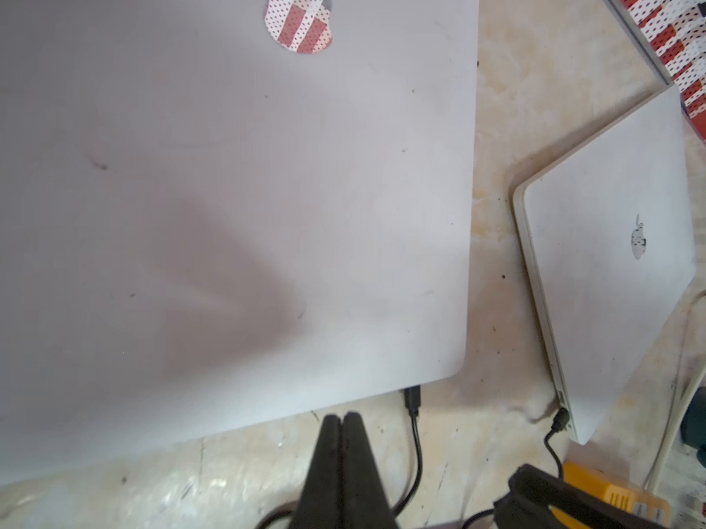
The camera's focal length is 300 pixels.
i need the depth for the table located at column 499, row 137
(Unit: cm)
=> about 20.4 cm
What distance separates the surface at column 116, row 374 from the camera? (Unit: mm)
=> about 90 mm
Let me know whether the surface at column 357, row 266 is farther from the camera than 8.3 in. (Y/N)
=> N
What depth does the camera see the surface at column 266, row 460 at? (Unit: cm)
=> about 13.1 cm
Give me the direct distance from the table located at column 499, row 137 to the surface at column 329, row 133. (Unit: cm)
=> about 13.7 cm
